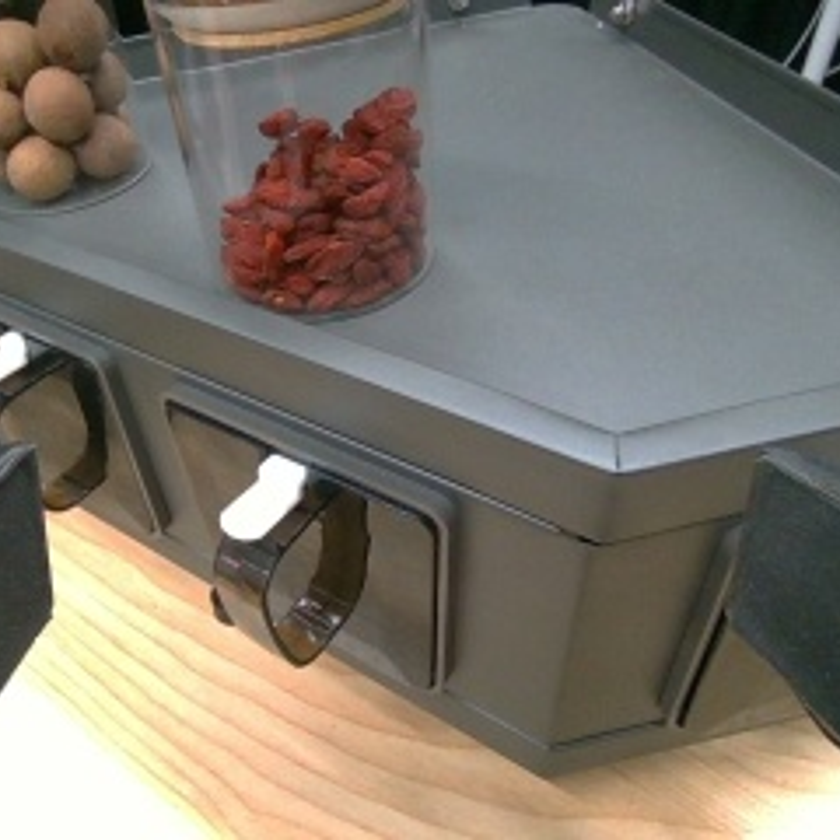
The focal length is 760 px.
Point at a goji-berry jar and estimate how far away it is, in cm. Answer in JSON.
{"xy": [292, 75], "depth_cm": 16.1}
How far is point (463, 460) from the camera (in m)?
0.150
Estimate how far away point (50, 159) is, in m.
0.257
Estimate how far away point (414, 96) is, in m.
0.177
